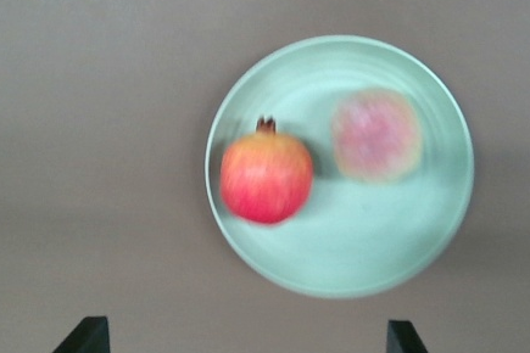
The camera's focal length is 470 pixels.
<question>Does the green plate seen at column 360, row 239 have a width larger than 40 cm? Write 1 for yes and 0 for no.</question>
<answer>0</answer>
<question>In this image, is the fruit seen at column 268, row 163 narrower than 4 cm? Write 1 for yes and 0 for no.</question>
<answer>0</answer>
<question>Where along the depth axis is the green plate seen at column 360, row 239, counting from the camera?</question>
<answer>43.1 cm.</answer>
